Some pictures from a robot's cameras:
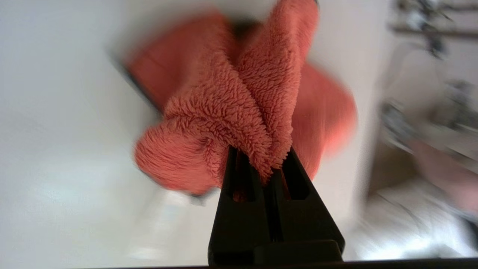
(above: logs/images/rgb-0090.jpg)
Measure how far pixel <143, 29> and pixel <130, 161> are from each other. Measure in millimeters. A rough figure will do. 101 mm
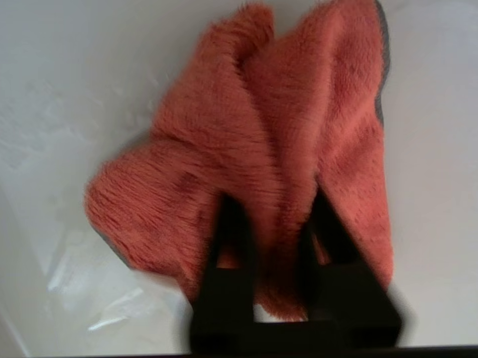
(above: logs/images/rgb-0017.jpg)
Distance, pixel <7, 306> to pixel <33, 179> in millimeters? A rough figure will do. 76 mm
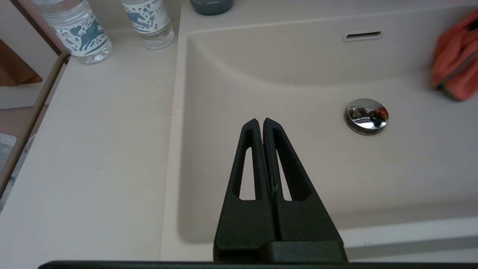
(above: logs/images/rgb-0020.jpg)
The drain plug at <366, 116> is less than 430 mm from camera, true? yes
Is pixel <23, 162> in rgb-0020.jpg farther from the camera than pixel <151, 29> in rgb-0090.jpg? yes
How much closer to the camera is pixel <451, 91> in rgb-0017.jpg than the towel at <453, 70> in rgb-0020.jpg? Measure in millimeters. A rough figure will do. 157 mm
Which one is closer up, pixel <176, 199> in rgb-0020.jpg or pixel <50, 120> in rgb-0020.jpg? pixel <176, 199> in rgb-0020.jpg
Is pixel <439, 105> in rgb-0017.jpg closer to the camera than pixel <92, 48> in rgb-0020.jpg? yes
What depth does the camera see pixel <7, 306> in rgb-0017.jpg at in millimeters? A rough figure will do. 177 mm
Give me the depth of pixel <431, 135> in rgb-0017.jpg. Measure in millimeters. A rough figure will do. 168 mm
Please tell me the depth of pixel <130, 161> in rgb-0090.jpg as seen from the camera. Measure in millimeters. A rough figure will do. 189 mm
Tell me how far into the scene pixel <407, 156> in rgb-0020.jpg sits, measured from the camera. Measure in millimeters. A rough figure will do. 310 mm
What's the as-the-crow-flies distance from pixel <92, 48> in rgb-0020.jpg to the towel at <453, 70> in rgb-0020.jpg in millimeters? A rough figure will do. 541 mm
